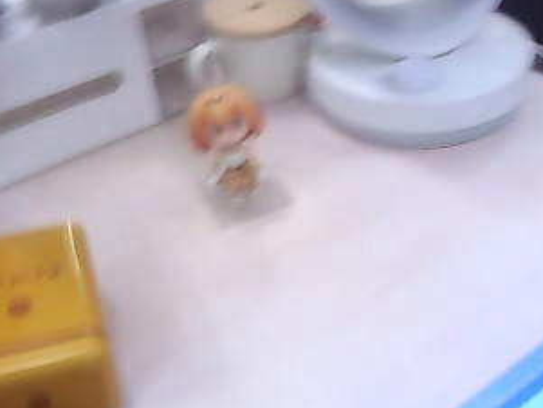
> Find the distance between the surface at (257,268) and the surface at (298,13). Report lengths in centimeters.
27
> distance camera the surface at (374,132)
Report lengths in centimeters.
71
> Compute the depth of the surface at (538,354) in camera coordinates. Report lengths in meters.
0.52
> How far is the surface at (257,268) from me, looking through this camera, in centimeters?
60
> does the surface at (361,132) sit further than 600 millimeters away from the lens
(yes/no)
yes
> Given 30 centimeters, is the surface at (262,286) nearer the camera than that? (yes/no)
no
